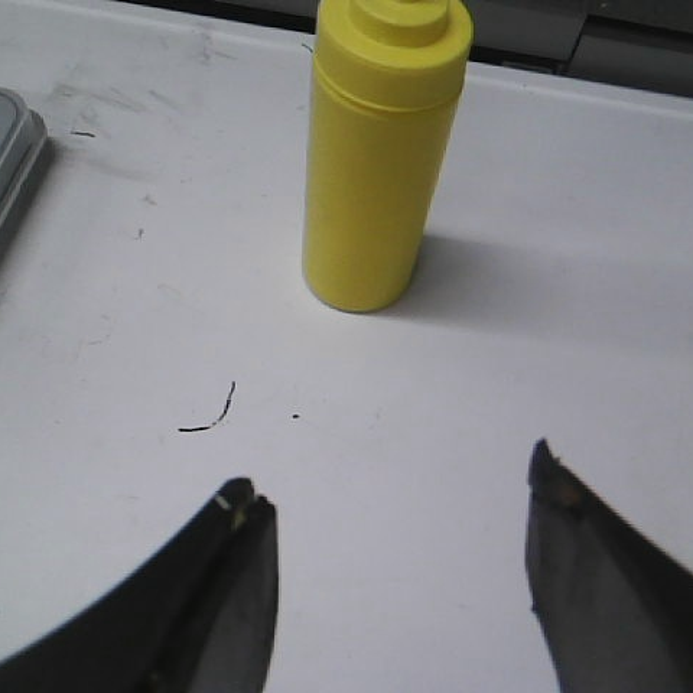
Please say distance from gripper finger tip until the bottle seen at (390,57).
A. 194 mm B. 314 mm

A.

